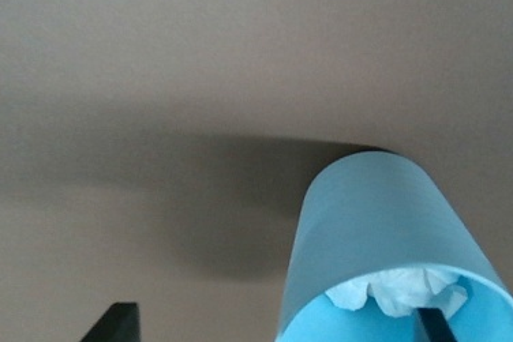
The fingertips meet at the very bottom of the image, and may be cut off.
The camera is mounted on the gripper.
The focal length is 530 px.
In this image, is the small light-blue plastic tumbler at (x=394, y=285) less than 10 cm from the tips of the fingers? Yes
